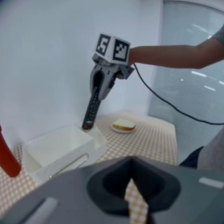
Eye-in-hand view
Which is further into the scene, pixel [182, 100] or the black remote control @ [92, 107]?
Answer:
pixel [182, 100]
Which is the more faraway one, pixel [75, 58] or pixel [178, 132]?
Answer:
pixel [178, 132]
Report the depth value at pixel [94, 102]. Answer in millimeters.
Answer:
260 millimeters
